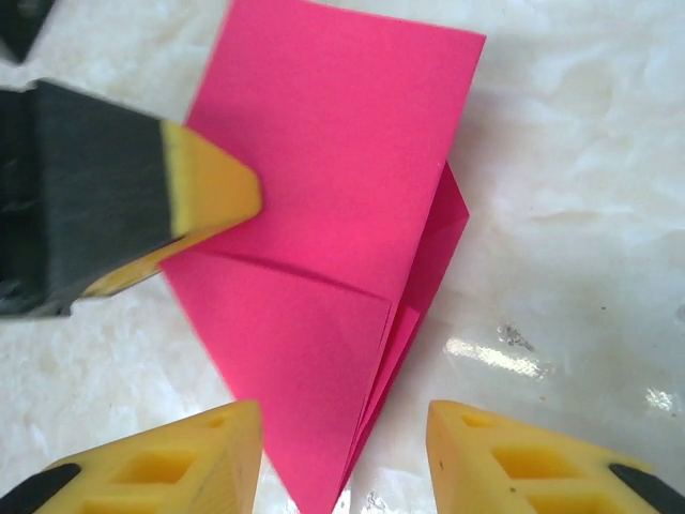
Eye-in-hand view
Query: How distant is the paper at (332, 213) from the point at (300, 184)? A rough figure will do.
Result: 16 mm.
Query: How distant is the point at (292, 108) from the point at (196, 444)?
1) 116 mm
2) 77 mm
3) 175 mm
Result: 1)
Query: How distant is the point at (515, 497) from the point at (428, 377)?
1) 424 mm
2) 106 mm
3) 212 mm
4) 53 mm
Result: 2)
